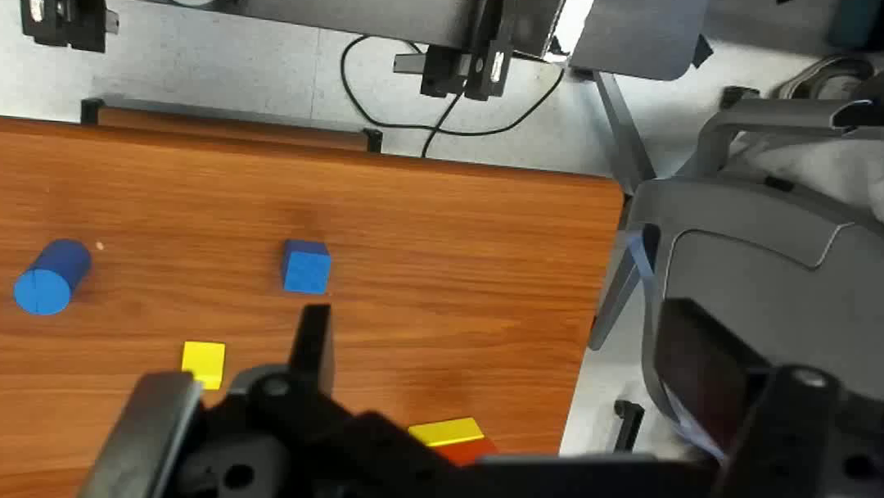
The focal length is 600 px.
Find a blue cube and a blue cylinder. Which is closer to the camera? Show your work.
Blue cube: pixel (307, 257), depth ≈ 42.2 cm
Blue cylinder: pixel (45, 286), depth ≈ 35.5 cm
Depths: 35.5 < 42.2
Closer: blue cylinder
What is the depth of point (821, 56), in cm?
139.0
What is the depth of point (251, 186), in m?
0.427
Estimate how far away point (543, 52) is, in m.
0.440
